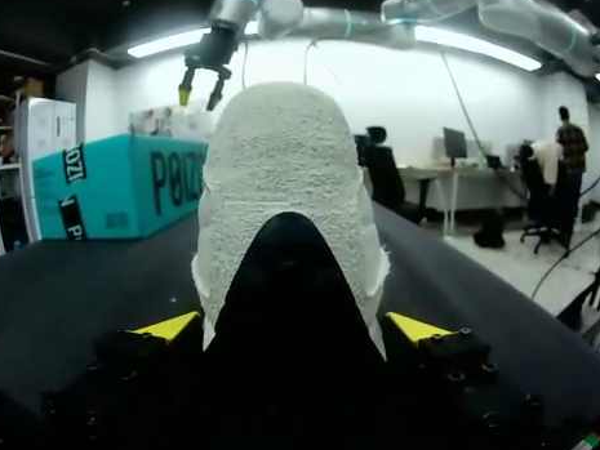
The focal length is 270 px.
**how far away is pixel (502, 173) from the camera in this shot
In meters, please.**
Approximately 2.849 m.

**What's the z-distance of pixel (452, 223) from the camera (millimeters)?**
Approximately 2772 mm.

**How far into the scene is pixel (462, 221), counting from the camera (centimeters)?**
Approximately 319.7 cm.

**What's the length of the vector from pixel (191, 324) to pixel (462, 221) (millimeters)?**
Approximately 3817 mm.

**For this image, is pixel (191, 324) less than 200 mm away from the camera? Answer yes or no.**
Yes.

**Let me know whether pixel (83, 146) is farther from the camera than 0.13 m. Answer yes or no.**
Yes.

